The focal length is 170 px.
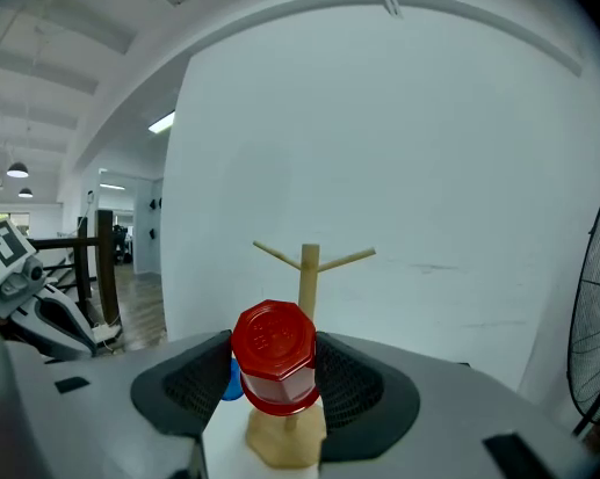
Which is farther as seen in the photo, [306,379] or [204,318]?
[204,318]

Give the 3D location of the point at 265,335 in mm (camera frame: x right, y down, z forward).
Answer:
(-18, 54, 88)

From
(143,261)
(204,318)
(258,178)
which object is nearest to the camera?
(258,178)

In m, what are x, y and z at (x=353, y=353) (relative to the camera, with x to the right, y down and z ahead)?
(0.024, 0.048, 0.066)

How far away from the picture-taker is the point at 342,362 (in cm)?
6.8

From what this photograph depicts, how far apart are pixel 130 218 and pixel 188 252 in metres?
4.941

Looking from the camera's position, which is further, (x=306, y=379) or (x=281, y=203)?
(x=281, y=203)

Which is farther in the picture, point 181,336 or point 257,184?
point 181,336

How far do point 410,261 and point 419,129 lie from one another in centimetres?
36.2

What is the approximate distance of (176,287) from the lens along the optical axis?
24.63 inches

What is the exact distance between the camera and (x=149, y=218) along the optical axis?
3373mm

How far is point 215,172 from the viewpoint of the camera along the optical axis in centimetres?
56.6

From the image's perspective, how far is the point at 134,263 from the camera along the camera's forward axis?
3.113 m

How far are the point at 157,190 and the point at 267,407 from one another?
186.56 inches

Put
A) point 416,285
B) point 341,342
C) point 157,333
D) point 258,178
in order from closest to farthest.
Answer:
point 341,342
point 416,285
point 258,178
point 157,333

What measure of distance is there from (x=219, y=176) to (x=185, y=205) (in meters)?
0.202

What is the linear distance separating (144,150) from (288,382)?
4.999m

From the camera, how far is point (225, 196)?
55.4cm

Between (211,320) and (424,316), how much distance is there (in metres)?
0.706

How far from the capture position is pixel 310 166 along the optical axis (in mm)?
484

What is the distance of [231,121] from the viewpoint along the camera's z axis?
54.9cm

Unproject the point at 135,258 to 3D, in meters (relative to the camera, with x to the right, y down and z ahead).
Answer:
(-3.937, 0.397, 3.115)

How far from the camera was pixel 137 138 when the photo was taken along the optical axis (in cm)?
260.3
